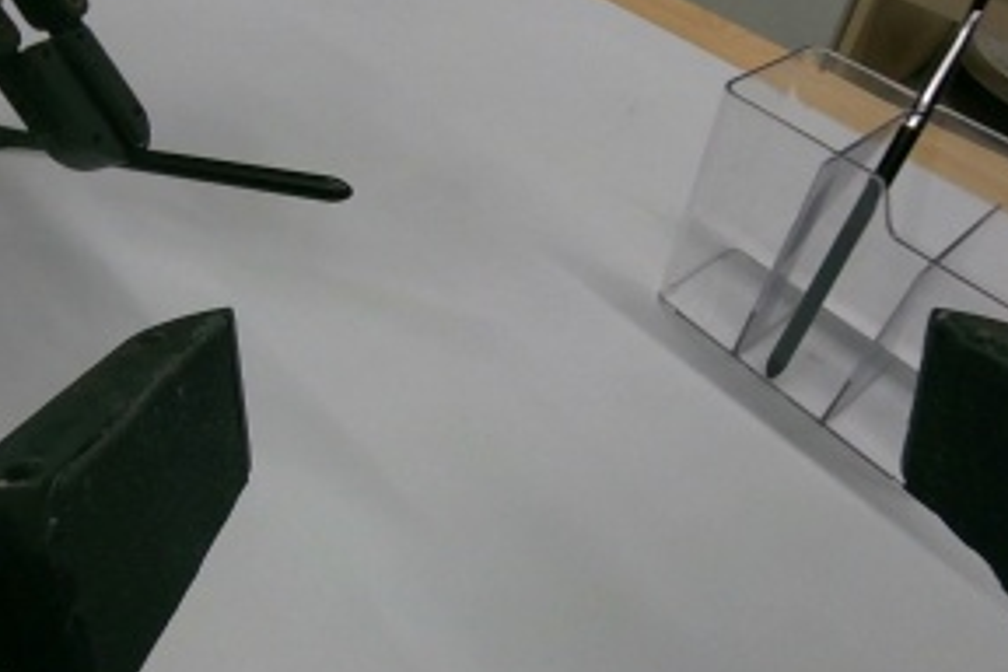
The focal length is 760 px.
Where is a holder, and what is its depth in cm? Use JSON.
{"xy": [1006, 239], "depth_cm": 25.3}
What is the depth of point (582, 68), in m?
0.458
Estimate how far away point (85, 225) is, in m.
0.319
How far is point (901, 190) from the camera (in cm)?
27.4
